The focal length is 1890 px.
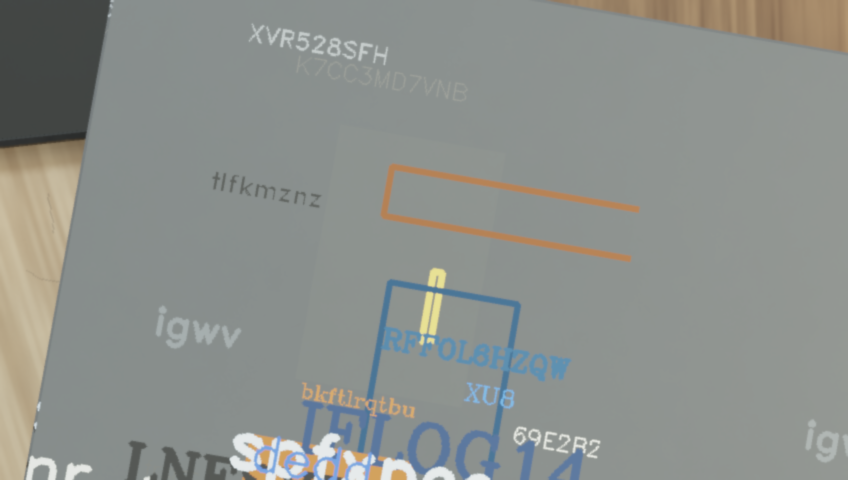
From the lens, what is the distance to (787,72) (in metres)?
0.44

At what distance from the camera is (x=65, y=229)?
536mm

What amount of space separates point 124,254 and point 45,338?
104mm

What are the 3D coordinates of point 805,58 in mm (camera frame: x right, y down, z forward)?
(90, -43, 443)

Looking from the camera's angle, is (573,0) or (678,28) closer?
(678,28)

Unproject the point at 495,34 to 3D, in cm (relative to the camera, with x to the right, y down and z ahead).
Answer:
(1.7, -4.8, 44.3)

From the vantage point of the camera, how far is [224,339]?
0.44 metres

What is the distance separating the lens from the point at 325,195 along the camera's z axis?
1.448 feet

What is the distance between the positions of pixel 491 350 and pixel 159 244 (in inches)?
3.21

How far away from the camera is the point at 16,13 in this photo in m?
0.53

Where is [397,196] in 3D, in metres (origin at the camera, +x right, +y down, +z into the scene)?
(-0.006, -0.010, 0.441)

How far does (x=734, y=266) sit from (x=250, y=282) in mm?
113

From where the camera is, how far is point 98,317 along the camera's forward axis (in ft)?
1.45

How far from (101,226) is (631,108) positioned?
0.13 metres

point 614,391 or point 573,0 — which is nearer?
point 614,391

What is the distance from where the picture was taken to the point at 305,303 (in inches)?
17.34

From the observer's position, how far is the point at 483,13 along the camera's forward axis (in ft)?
1.45

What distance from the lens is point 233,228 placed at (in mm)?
441

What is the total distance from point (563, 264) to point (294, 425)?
73 millimetres

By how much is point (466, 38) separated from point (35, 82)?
147mm
